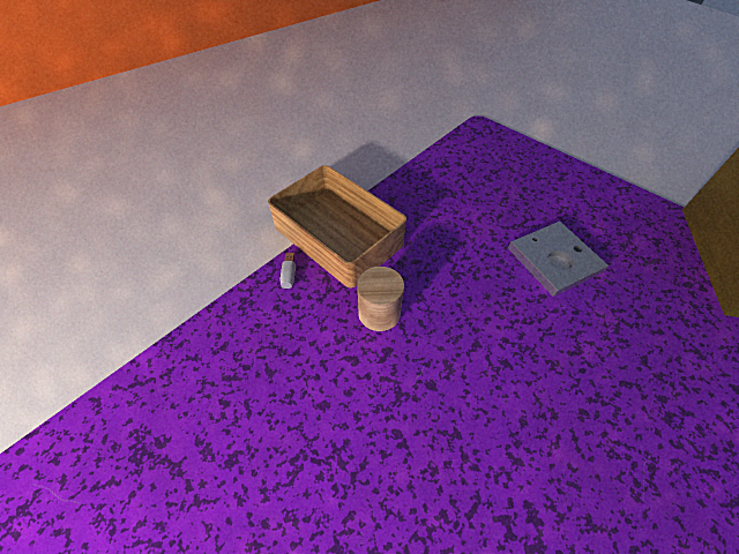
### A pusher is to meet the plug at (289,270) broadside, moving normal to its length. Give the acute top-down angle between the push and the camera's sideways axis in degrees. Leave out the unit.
1

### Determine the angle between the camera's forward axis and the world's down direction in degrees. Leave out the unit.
36

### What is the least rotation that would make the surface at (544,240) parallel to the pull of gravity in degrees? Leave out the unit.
90

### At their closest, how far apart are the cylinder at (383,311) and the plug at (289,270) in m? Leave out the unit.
0.067

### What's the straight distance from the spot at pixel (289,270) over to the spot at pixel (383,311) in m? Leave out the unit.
0.107

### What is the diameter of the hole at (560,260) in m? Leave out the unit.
0.023

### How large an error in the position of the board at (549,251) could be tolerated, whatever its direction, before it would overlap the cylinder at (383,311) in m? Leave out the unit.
0.134

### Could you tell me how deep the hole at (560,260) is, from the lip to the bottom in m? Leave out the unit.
0.007

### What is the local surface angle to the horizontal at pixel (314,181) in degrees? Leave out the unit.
90

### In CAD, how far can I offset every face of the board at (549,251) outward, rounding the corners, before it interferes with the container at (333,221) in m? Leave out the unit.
0.107

